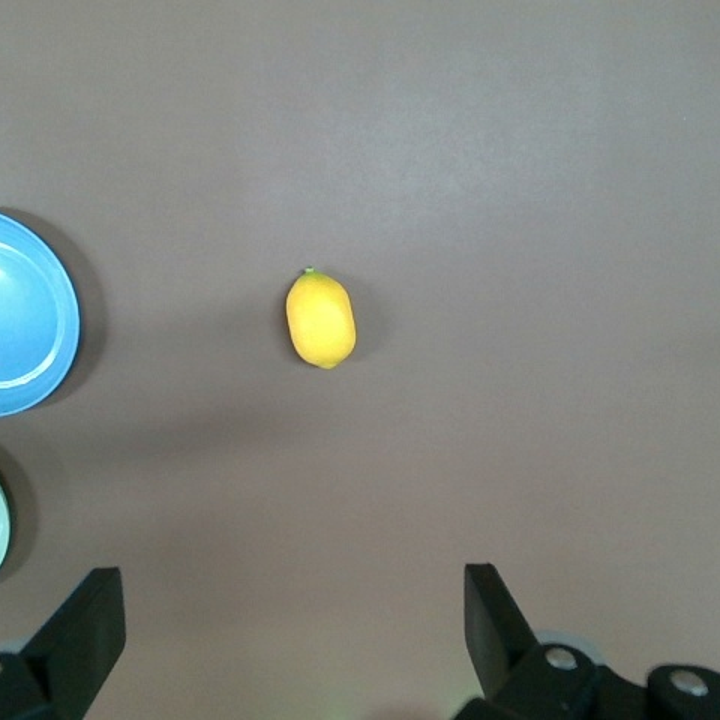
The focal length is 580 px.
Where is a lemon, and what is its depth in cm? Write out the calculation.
Position in the image: (321, 323)
Opposite edges: (312, 267), (329, 367)
Size in pixels = √((329 − 312)² + (367 − 267)²) = 101 px
Actual size ≈ 9.2 cm
Depth = focal length × actual size ÷ size in pixels = 580 × 9.2 ÷ 101 = 52.8 cm
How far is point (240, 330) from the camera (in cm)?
56.5
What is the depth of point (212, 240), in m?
0.547
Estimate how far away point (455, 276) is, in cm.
55.4
